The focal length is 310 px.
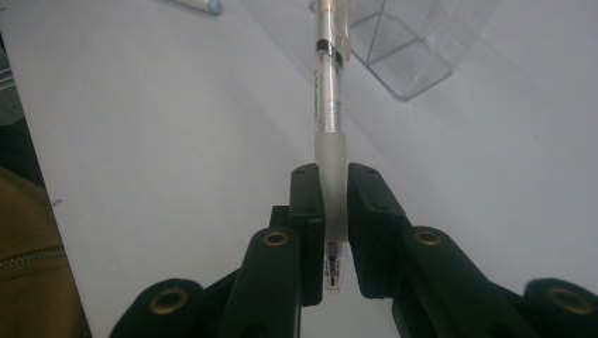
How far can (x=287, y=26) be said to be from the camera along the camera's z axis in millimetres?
258

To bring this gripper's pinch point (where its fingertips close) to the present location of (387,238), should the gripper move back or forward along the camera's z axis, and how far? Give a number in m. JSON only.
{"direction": "back", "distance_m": 0.038}

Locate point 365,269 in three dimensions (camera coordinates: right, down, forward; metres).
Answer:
(0.017, 0.025, 0.078)

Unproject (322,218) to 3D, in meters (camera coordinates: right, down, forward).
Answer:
(0.006, 0.012, 0.075)

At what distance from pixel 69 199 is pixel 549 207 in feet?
1.003

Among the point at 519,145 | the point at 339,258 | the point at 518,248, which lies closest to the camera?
the point at 339,258

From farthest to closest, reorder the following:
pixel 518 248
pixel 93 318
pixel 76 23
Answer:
pixel 76 23 → pixel 518 248 → pixel 93 318

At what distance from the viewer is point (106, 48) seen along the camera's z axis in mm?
243

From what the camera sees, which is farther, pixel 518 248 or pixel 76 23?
pixel 76 23

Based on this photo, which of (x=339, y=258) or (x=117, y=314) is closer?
(x=339, y=258)

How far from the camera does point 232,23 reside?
25.8cm

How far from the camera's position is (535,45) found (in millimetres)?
255

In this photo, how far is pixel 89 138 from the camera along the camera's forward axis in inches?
8.24

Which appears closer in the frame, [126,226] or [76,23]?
[126,226]

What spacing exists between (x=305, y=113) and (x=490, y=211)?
13.8cm

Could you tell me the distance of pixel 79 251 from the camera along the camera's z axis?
17.8cm

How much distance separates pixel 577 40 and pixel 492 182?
0.170m

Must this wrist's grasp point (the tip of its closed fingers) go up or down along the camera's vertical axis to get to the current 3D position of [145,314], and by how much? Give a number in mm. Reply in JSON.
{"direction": "down", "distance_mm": 16}

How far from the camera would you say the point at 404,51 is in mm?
195

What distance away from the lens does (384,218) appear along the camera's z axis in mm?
73

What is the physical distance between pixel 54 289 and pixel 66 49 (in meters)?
0.181

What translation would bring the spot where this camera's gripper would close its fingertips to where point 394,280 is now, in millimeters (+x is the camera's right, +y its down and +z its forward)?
(15, 20, -36)

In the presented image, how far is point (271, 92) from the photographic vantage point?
229mm

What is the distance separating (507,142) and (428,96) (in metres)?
0.064

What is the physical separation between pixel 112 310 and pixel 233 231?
0.076 m

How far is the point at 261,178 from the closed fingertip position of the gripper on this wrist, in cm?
9.3

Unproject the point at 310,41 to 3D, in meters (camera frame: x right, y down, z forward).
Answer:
(0.011, -0.106, 0.251)
